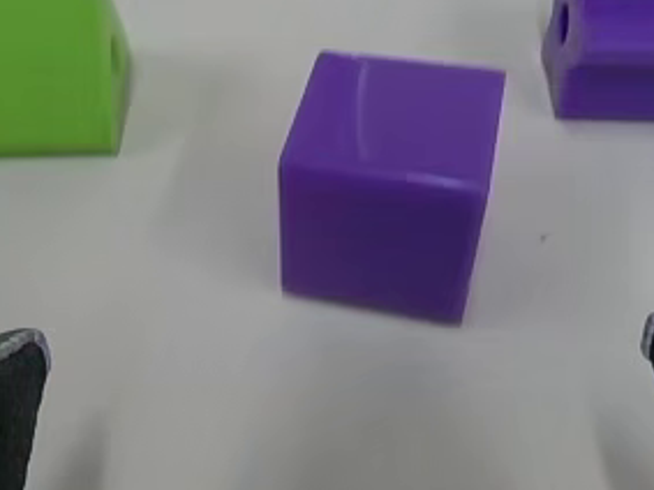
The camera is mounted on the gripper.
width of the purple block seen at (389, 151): 1.1 in
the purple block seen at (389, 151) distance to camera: 4.9 in
